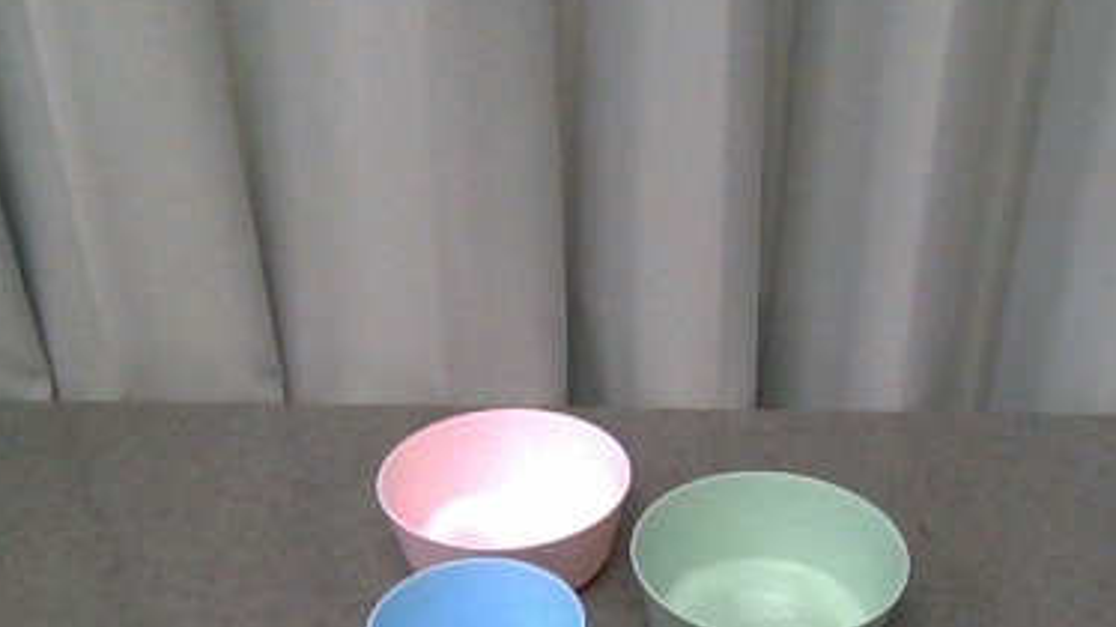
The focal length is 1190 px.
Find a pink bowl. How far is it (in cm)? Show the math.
Position in the image: (523, 485)
Edges: (377, 478), (617, 504)
Apparent size = √((617 − 377)² + (504 − 478)²) = 241 px
Real size ≈ 11.6 cm
Depth = focal length × real size ÷ apparent size = 1190 × 11.6 ÷ 241 = 57.3 cm
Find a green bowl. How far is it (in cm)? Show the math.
Position in the image: (771, 574)
Edges: (643, 586), (902, 586)
Apparent size = 902 − 643 = 259 px
Real size ≈ 11.3 cm
Depth = focal length × real size ÷ apparent size = 1190 × 11.3 ÷ 259 = 51.9 cm
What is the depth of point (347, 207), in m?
0.661
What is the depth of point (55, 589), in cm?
56.5
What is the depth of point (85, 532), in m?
0.605
